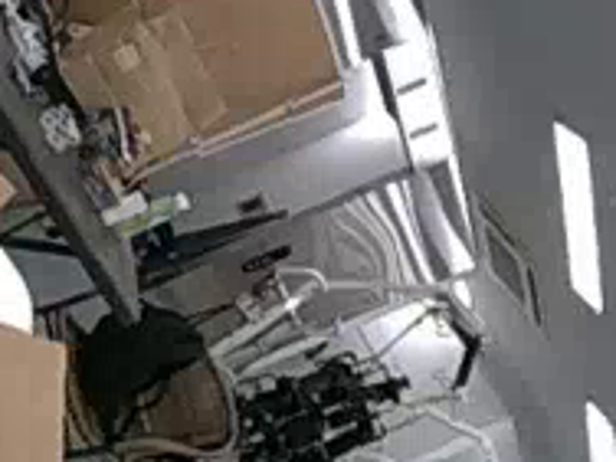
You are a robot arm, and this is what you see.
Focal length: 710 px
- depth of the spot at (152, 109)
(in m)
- 1.835 m
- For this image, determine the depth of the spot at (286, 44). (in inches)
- 148.6 in
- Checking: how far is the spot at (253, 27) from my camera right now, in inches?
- 145.3 in
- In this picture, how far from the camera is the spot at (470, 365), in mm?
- 3384 mm
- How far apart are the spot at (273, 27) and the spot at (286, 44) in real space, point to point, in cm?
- 11.5 cm
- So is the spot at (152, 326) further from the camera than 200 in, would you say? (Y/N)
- N
